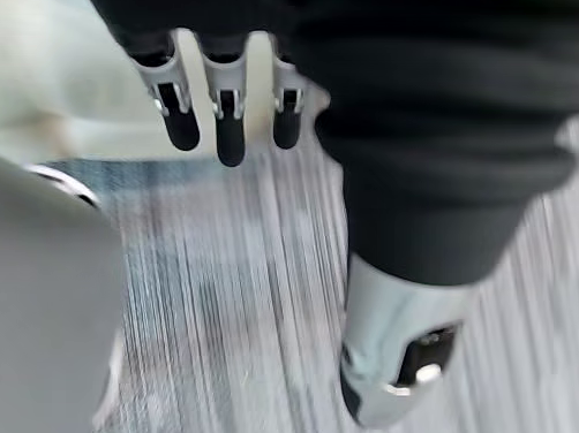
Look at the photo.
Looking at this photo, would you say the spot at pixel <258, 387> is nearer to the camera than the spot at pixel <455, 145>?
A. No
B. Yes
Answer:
A. No
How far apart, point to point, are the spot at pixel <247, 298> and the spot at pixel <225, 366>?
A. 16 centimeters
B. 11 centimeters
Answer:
B. 11 centimeters
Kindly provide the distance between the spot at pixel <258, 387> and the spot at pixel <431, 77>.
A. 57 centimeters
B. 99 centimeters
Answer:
A. 57 centimeters
